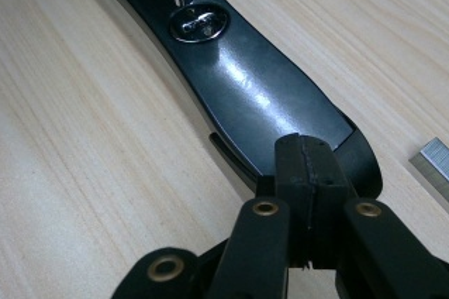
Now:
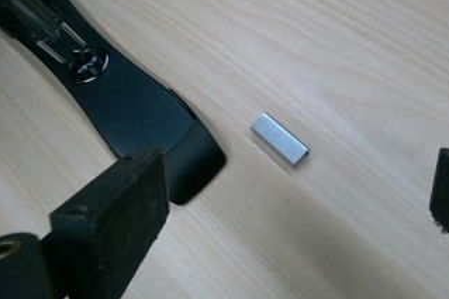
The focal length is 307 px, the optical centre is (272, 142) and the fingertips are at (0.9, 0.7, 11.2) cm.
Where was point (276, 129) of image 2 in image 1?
out of view
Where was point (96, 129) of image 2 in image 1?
[204, 109]
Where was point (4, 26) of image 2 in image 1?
out of view
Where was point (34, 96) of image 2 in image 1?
[98, 45]
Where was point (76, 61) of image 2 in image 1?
[181, 12]
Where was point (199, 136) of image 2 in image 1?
[359, 149]
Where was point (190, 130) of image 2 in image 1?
[348, 139]
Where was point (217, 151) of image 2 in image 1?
[377, 175]
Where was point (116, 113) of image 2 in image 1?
[238, 93]
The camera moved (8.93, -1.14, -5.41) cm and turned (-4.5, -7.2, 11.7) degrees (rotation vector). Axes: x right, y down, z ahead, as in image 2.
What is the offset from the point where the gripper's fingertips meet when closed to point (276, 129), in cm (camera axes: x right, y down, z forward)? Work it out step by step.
Match in image 1: out of view, so can't triangulate
Depth: about 17.2 cm
Right of the camera = (x - centre x) * depth / focal length = (276 - 272) * 17.2 / 307 = 0.2 cm
Down from the camera = (y - centre y) * depth / focal length = (129 - 142) * 17.2 / 307 = -0.7 cm
Offset = (right, down, depth) - fingertips = (0.2, -0.7, 17.2) - (0.9, 0.7, 11.2) = (-0.7, -1.4, 6.0) cm
Between the fingers? no
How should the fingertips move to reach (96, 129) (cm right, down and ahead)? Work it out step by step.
Match in image 1: (204, 109)
Lens distortion: small
Corrected for the turn = (204, 109) rotated by (4.5, 7.2, -11.7) degrees = (235, 96)
Shift in x = 235 - 96 = 139 px
Pixels from centre = 235 - 272 = -37 px
Depth = (focal length * move right - pixels from centre * move ahead) / shift = (307 * 8.93 - (-37) * (-5.41)) / 139 = (2741.51 - 200.17) / 139 = 2541.34 / 139 = 18.3 cm
Right of the camera = (x - centre x) * depth / focal length = (96 - 272) * 18.3 / 307 = -10.5 cm
Down from the camera = (y - centre y) * depth / focal length = (129 - 142) * 18.3 / 307 = -0.8 cm
Offset = (right, down, depth) - fingertips = (-10.5, -0.8, 18.3) - (0.9, 0.7, 11.2) = (-11.4, -1.5, 7.1) cm
Between the fingers? no
